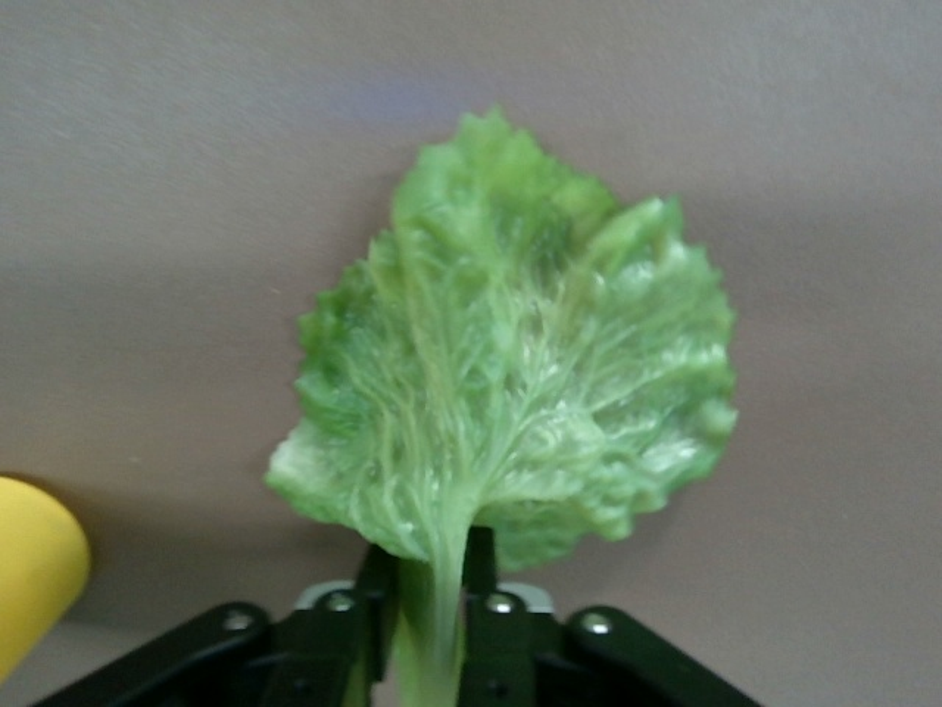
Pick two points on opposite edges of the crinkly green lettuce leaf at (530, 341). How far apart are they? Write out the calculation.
True span: about 10.8 cm
Edges: (333, 523), (679, 206)
Apparent span = sqrt((679 - 333)^2 + (523 - 206)^2) = 469 px
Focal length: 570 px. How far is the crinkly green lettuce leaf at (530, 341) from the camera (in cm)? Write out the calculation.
Distance = focal length * true span / apparent span = 570 * 10.8 / 469 = 13.1 cm
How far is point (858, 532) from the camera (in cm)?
17.2
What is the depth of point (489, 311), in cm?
12.1
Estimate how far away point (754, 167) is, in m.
0.139
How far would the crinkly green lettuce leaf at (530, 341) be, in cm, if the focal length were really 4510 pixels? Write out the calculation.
Distance = focal length * true span / apparent span = 4510 * 10.8 / 469 = 103.9 cm
